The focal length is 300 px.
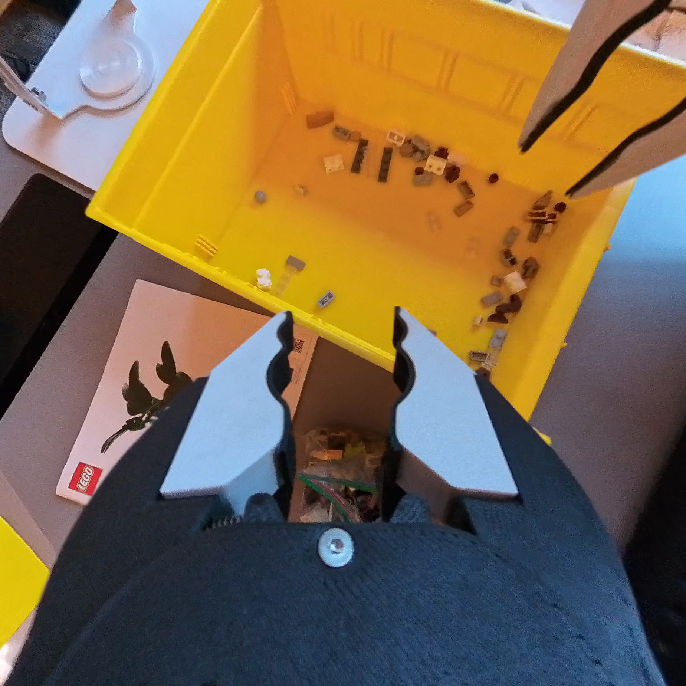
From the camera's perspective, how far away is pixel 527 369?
0.194 m

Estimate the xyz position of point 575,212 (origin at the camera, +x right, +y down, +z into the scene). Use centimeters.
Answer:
(18.2, -10.2, 23.1)

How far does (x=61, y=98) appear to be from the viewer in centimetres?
29.6

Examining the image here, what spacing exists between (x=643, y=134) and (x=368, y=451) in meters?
0.213

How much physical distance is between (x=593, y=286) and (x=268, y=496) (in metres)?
0.298

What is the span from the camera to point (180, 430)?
7.6cm

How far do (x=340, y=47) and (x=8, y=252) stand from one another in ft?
1.165

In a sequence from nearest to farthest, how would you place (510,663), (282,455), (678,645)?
(510,663), (282,455), (678,645)

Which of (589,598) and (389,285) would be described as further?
(389,285)

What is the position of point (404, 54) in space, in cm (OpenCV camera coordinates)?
(4.4, -20.4, 20.9)

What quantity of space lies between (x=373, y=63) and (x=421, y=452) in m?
0.282

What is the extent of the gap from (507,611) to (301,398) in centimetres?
21.9

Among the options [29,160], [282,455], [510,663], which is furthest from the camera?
[29,160]

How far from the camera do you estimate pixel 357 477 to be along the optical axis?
19.8 cm

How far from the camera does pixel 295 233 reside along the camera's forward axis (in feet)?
0.881

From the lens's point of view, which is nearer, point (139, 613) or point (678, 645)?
point (139, 613)

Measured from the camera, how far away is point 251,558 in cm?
4.9

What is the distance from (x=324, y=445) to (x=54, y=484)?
0.800 feet

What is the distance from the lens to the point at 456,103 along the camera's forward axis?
0.221m

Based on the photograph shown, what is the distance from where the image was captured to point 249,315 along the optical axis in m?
0.264

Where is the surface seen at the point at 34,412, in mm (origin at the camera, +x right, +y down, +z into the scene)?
(-276, 63, 271)

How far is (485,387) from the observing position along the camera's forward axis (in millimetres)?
88

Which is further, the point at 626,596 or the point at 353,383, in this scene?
the point at 353,383
